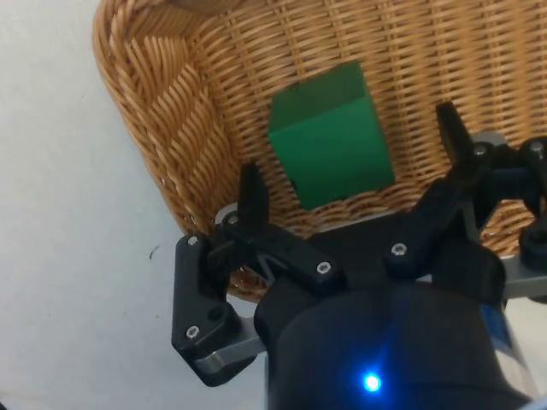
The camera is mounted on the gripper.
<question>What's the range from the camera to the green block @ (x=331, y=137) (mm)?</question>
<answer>248</answer>
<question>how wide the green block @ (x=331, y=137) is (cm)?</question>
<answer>5.2</answer>
